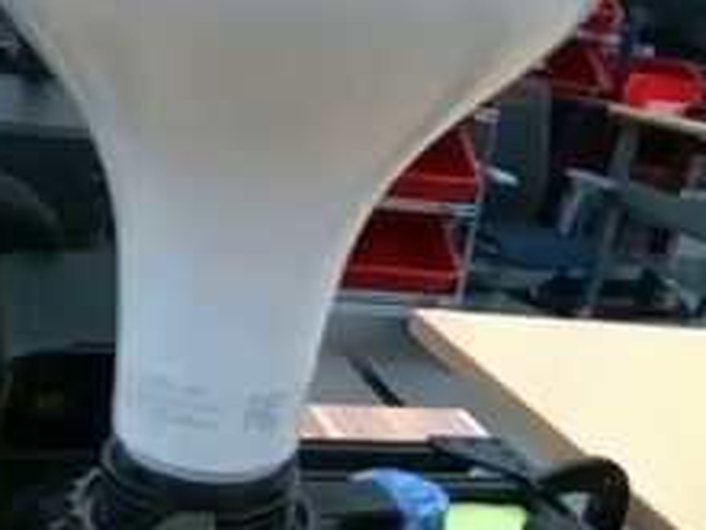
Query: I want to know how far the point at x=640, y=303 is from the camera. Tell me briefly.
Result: Somewhere near 401.9 cm.
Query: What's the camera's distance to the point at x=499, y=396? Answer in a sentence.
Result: The depth is 89.7 cm.
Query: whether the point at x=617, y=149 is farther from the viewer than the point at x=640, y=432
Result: Yes.
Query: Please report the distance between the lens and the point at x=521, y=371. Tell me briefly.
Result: 94.6 cm or so.
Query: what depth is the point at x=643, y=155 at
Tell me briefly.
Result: Looks like 398.2 cm.
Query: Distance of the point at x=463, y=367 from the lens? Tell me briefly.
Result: Around 97.0 cm.
